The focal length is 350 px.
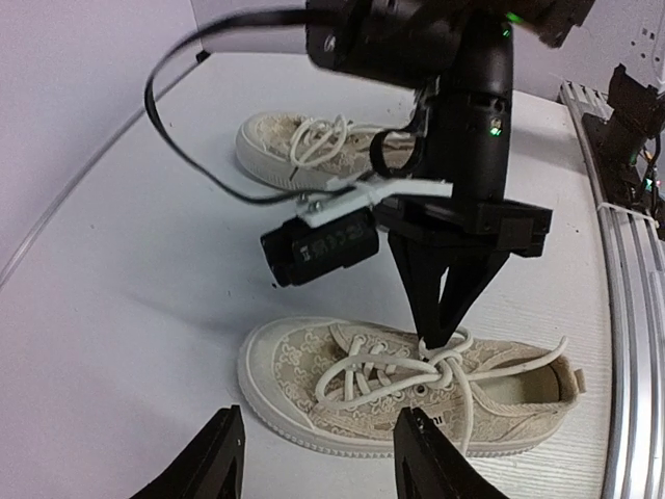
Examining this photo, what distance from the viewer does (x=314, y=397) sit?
0.222 metres

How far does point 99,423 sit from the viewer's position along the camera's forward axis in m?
0.246

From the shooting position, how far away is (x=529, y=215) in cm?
15.6

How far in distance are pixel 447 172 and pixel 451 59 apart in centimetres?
5.9

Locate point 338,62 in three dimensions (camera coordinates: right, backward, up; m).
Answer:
(0.006, -0.134, 0.075)

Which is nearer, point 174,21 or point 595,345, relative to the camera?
point 595,345

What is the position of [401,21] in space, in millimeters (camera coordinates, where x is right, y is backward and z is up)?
(31, -121, 89)

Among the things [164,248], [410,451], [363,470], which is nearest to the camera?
[410,451]

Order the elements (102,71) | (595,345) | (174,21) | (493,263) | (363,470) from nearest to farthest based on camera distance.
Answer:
(493,263) → (363,470) → (595,345) → (102,71) → (174,21)

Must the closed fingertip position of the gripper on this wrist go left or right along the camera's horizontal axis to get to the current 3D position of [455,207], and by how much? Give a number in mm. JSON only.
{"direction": "right", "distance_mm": 62}

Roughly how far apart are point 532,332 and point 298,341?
209 mm

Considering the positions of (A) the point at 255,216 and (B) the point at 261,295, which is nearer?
(B) the point at 261,295

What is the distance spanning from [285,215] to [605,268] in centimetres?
36.1

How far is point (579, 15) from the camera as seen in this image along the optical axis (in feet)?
0.385

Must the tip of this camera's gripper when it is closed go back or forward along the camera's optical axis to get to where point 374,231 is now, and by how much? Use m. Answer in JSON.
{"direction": "forward", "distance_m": 0.075}

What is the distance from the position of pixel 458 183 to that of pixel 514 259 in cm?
19.8

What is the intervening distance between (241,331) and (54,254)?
289mm

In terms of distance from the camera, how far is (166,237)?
0.366m

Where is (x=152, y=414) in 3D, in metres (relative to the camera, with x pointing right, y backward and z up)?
(-0.146, -0.254, -0.146)

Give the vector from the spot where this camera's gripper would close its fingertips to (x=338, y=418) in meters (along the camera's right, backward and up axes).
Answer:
(0.009, -0.112, -0.059)

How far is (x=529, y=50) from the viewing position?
1.551ft

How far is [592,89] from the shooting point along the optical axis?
474 millimetres

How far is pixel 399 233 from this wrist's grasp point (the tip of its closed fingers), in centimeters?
12.4

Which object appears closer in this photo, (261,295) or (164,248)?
(261,295)

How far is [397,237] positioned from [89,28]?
58.0 cm

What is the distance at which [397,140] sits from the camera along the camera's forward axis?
332 millimetres

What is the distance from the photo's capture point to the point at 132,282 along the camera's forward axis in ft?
1.096
